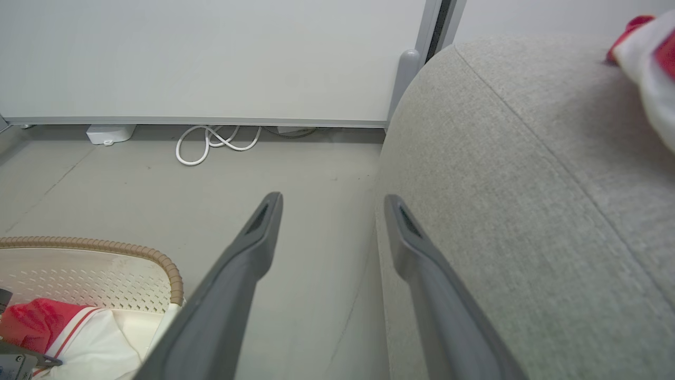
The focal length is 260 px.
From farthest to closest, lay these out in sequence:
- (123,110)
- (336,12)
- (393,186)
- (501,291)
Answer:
(123,110), (336,12), (393,186), (501,291)

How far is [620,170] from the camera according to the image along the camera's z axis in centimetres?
9.8

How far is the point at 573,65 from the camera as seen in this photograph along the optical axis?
0.159 meters

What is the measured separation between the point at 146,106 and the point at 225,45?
244 mm

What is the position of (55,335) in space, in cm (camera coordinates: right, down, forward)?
(-34.7, 18.2, 29.7)

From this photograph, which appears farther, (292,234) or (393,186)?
(292,234)

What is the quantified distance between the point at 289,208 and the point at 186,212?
0.652 feet

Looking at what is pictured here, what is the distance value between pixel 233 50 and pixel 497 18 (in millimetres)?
505

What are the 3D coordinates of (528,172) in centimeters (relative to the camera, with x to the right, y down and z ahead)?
(9.4, -0.8, 12.2)

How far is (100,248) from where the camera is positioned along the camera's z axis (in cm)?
26.9

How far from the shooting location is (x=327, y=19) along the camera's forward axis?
18.20 inches

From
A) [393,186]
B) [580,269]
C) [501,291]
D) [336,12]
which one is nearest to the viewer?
[580,269]

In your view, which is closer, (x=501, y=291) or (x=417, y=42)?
(x=501, y=291)

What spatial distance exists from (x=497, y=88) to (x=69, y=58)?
0.734 m

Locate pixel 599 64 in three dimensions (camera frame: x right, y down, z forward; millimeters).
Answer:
(169, -79, 154)

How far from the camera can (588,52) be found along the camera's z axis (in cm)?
17.0

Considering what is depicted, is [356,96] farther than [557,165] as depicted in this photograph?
Yes

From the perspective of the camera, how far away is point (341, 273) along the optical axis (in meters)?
0.430

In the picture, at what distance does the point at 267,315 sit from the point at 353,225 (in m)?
0.217

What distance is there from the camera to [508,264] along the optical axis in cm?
11.2

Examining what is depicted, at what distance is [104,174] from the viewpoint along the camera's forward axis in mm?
559

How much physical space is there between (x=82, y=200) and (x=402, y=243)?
0.684m

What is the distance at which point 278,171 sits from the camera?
593 millimetres
